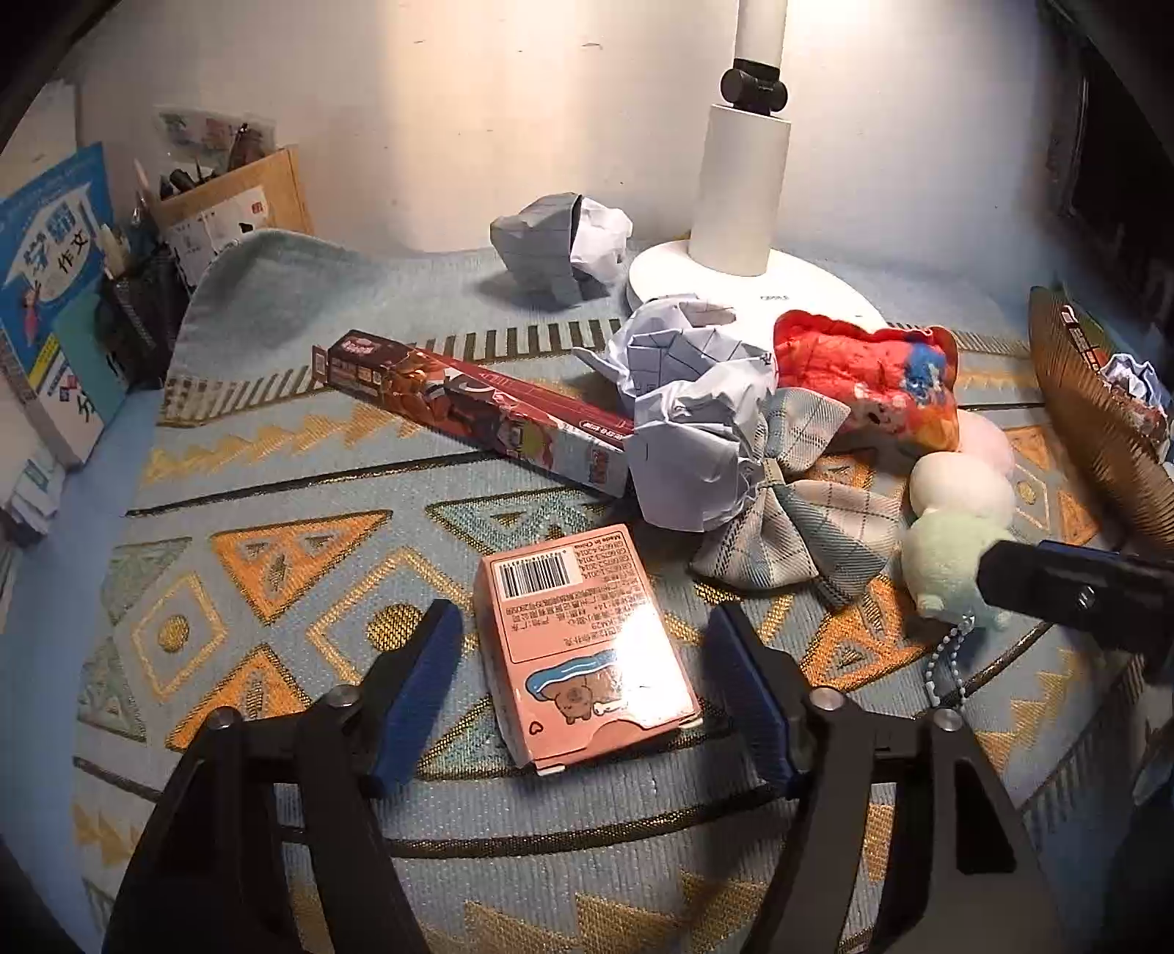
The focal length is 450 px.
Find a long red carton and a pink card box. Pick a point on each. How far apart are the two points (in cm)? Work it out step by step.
Long red carton: pixel (478, 404), depth ≈ 15.7 cm
Pink card box: pixel (580, 646), depth ≈ 10.1 cm
Difference in the image plane ≈ 7.7 cm
Depth difference = 15.7 − 10.1 = 5.6 cm
Distance = √(difference in the image plane² + depth difference²) = √(7.7² + 5.6²) = 9.5 cm
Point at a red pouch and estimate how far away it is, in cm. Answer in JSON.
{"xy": [874, 382], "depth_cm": 14.6}
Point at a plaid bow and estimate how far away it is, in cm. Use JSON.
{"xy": [793, 529], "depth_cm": 12.8}
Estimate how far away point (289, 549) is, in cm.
13.9
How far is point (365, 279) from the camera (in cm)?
24.7
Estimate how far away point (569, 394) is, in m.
0.187
